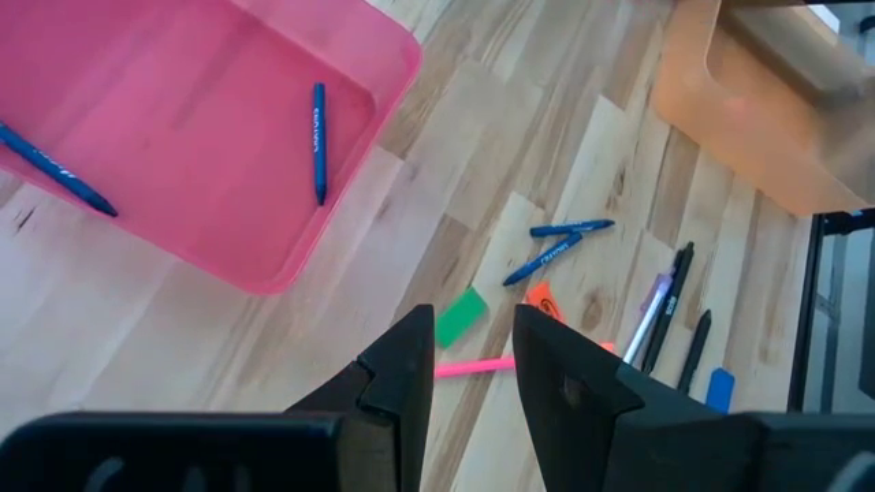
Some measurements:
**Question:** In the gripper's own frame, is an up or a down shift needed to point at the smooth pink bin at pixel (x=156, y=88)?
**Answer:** To aim directly at the smooth pink bin at pixel (x=156, y=88), the end effector must shift, in its own frame, up.

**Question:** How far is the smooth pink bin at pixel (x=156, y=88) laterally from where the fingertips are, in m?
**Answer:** Compared with the fingertips, the smooth pink bin at pixel (x=156, y=88) sits off to the side by 0.189m left.

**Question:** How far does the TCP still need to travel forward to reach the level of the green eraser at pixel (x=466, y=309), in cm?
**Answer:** Along the tool axis, the green eraser at pixel (x=466, y=309) sits beyond the tool tip by 19.5cm.

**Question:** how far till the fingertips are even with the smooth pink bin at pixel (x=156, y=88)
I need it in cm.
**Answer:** Only counting the approach direction, the smooth pink bin at pixel (x=156, y=88) is forward of the fingertip plane by 19.7cm.

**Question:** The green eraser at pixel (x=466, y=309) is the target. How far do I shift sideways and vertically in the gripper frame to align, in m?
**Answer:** The sideways and vertical offset from the gripper's axis to the green eraser at pixel (x=466, y=309) is 0.009m right and 0.097m down.

